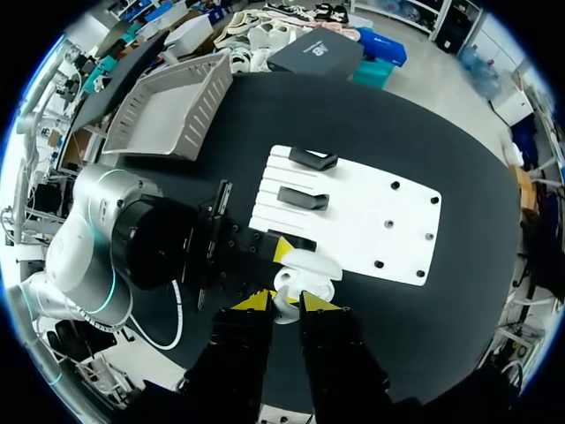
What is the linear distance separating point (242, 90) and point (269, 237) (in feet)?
1.105

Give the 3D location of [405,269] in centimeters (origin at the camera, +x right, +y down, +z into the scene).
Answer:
(18.3, 7.4, 23.8)

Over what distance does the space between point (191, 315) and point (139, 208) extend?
280 mm

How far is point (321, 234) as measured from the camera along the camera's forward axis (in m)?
0.261

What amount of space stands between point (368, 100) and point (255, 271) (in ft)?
1.134

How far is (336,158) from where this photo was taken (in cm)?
22.8

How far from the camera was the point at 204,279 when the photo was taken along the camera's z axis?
0.507 ft

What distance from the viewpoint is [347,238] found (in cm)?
25.5

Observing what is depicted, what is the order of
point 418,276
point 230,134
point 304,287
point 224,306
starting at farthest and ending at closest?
point 230,134 > point 224,306 > point 418,276 > point 304,287

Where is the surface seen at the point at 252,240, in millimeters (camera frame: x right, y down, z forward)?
(-29, 16, 156)

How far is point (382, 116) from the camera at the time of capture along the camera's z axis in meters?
0.265

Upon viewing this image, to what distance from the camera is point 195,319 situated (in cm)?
29.1

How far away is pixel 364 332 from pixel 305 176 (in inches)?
10.56

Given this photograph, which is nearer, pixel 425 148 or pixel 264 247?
pixel 264 247

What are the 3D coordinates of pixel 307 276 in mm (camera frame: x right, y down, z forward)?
(17, 42, 141)

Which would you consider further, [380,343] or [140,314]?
[140,314]

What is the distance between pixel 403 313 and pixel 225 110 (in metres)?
0.494

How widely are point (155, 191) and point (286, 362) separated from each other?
0.335 metres

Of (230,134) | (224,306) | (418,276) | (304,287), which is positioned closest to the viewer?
(304,287)

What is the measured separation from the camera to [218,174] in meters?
0.300

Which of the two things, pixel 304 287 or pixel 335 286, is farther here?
pixel 335 286

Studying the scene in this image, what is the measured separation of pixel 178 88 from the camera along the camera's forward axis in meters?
0.345

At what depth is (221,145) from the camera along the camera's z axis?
0.304 m
